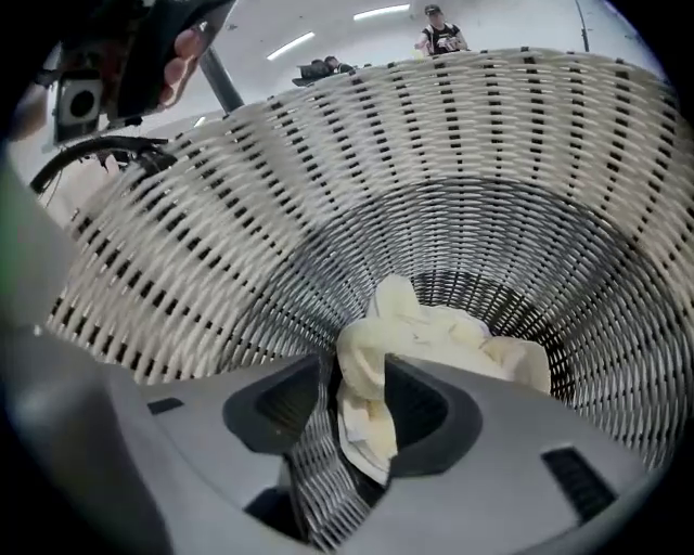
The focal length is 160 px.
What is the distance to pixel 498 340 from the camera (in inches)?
8.69

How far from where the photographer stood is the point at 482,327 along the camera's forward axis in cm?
25.2

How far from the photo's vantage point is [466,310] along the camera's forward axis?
10.85 inches
